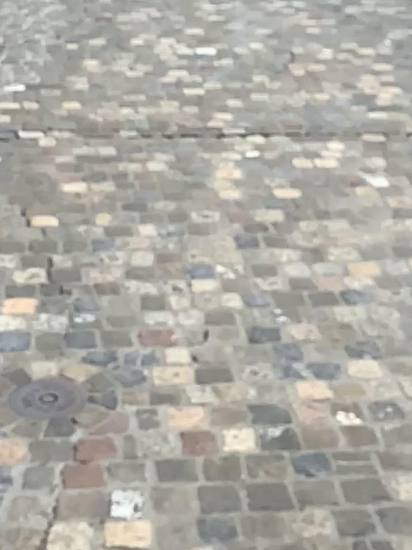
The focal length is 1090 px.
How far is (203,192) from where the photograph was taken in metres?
3.93

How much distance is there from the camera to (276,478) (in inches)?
95.9

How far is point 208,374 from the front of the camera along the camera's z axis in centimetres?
281

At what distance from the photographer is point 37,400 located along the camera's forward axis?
2.67 m

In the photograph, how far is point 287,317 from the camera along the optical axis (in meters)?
3.11

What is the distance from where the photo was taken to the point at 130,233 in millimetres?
3590

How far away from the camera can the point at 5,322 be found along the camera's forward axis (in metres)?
3.01
